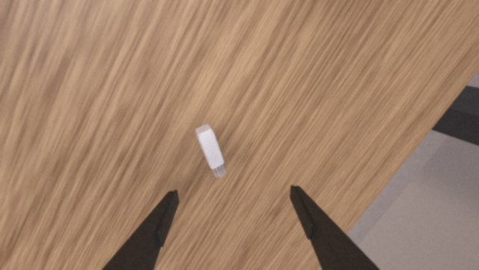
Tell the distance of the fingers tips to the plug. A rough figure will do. 5 cm
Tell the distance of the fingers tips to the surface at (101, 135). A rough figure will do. 10 cm
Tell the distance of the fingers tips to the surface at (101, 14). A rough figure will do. 14 cm
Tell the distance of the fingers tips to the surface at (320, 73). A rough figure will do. 16 cm
